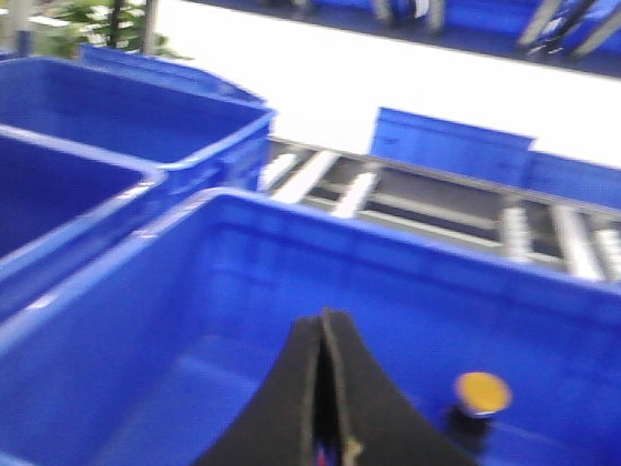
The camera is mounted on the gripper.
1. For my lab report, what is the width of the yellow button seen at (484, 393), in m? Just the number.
0.041
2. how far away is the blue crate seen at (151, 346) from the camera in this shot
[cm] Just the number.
42.7
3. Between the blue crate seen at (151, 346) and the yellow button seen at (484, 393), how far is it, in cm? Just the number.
25.7
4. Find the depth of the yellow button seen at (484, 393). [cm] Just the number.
41.1
